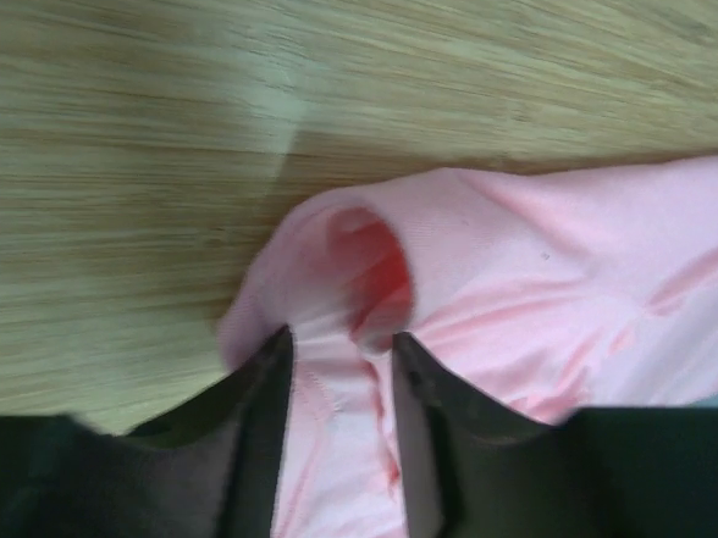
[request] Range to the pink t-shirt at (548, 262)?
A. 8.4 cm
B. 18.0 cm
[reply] B
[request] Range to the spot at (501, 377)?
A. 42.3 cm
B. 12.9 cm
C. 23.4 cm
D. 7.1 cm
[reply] C
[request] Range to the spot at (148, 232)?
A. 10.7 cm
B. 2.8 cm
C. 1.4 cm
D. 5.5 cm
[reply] A
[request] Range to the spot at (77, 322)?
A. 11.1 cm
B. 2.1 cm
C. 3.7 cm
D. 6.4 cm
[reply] A
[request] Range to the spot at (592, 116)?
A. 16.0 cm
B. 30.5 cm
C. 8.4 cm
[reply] A
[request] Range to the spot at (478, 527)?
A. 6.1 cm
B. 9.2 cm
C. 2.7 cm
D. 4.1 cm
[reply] A
